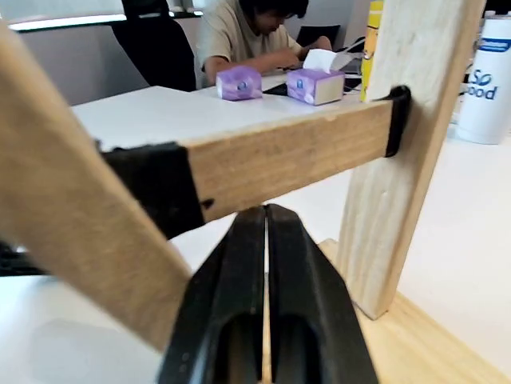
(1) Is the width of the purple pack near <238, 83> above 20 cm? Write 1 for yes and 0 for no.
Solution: 0
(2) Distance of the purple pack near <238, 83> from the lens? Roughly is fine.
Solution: 67 cm.
